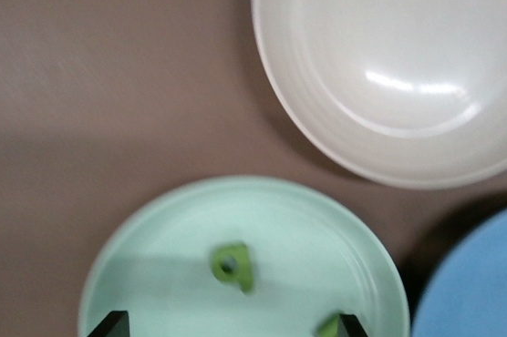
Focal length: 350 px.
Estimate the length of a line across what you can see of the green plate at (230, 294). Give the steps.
True size ≈ 18.9 cm
Opposite edges: (83, 294), (404, 294)
Apparent size = 404 − 83 = 321 px
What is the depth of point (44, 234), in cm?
22.4
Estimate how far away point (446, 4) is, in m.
0.20
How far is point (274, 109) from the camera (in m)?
0.22
